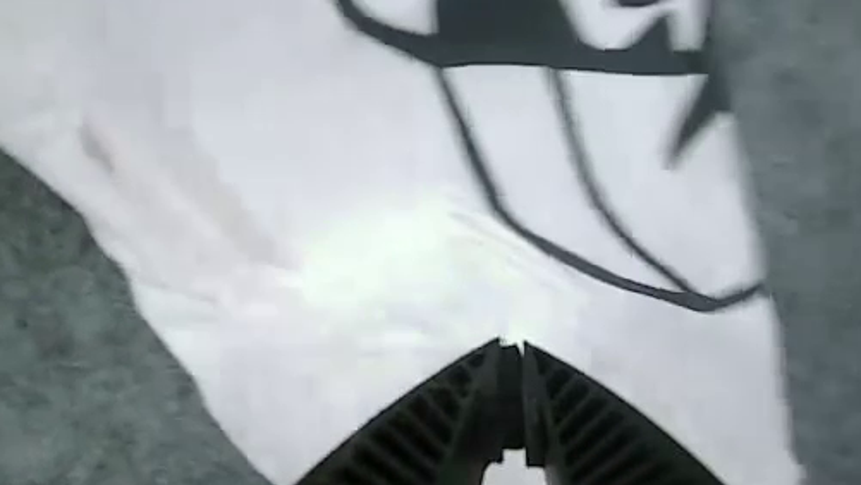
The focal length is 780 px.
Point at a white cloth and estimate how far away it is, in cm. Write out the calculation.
Pixel: (250, 104)
Edges: (71, 202), (744, 202)
Apparent size = 744 - 71 = 673 px
Real size ≈ 13.2 cm
Distance = focal length * real size / apparent size = 780 * 13.2 / 673 = 15.3 cm
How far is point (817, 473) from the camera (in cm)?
19.5
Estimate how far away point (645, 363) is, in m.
0.175
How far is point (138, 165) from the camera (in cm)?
14.9
